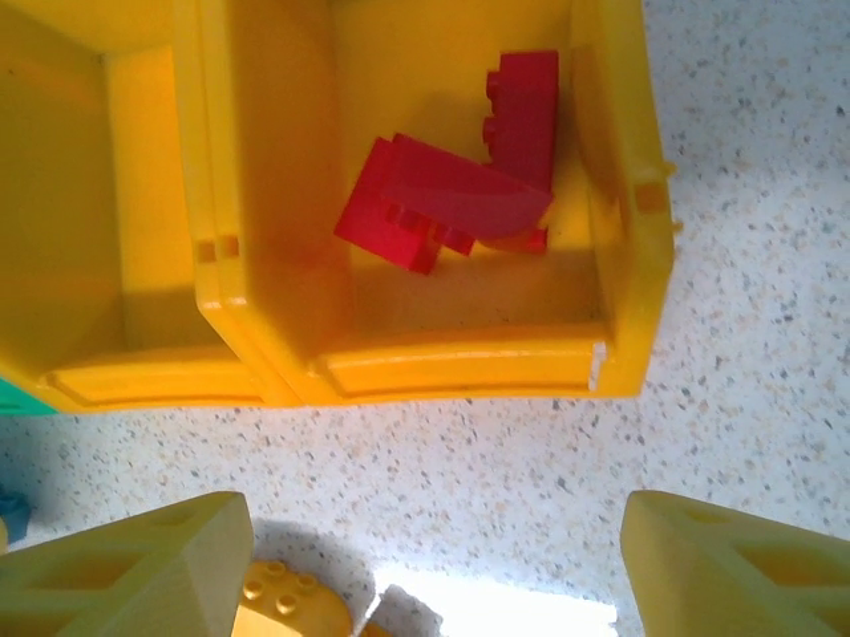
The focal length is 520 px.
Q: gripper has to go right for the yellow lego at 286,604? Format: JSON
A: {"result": false}
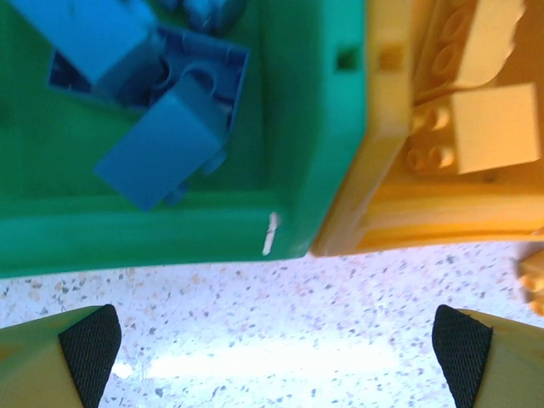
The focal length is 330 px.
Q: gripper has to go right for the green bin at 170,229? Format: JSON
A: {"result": false}
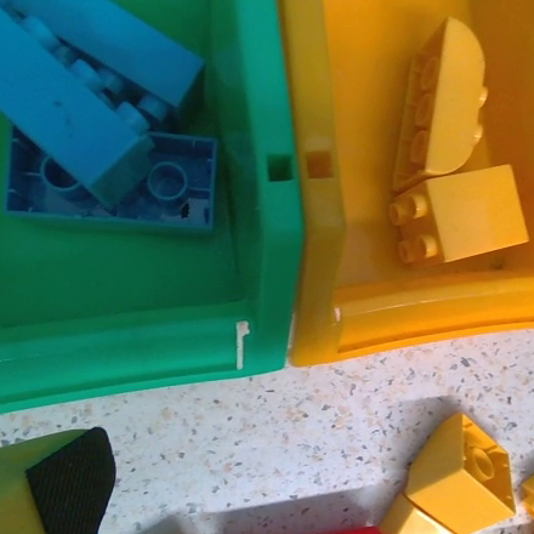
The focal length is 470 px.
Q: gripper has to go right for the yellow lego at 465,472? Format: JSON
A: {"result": true}
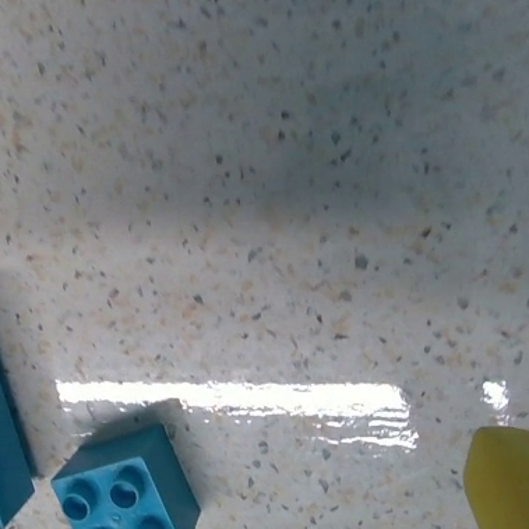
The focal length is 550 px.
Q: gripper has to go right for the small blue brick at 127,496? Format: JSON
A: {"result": false}
